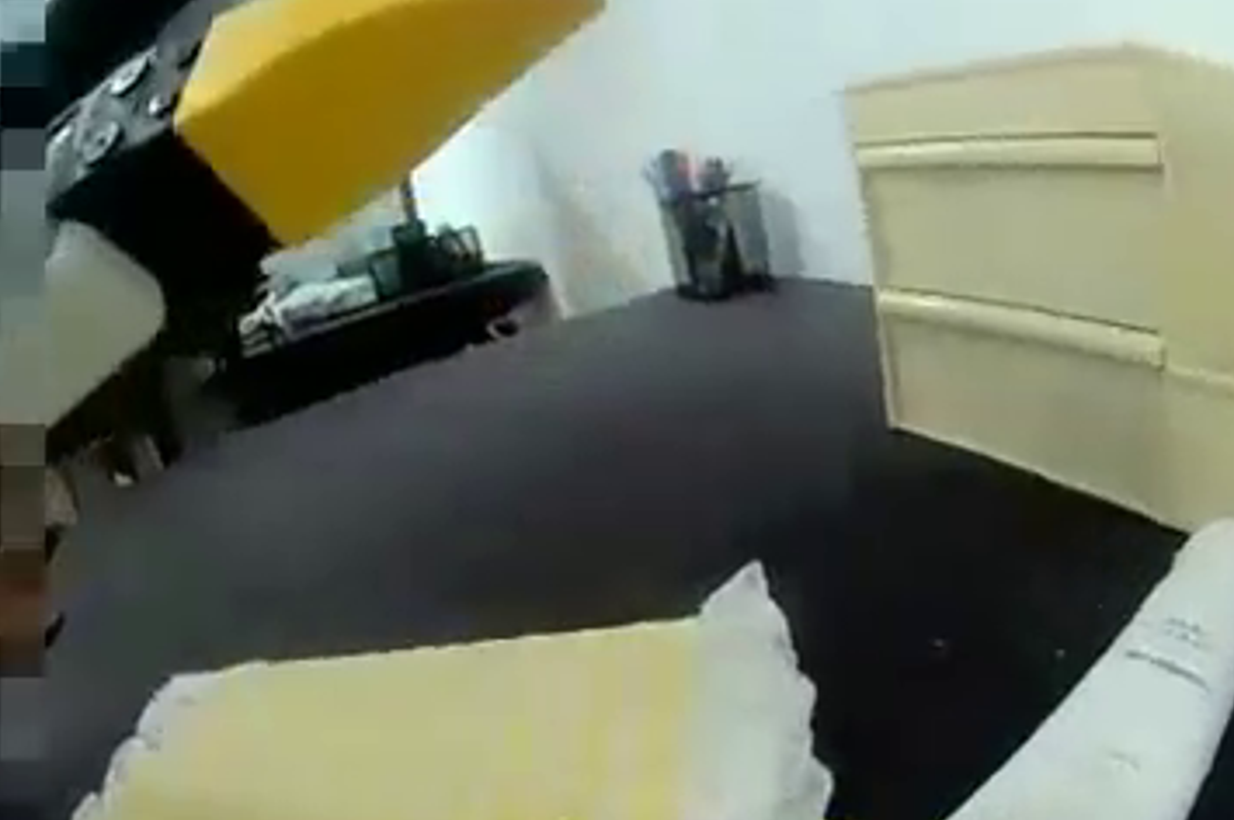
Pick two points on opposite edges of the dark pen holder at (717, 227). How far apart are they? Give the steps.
Actual size ≈ 8.9 cm
Edge pixels: (669, 252), (765, 235)
Apparent size = √((765 − 669)² + (252 − 235)²) = 97 px
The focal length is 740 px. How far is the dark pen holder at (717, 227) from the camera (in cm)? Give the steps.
Distance = focal length × actual size ÷ apparent size = 740 × 8.9 ÷ 97 = 67.9 cm
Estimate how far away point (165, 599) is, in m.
0.285
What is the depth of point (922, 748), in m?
0.151
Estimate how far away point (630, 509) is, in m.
0.287
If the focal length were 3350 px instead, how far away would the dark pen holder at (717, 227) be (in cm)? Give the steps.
Distance = focal length × actual size ÷ apparent size = 3350 × 8.9 ÷ 97 = 307.4 cm
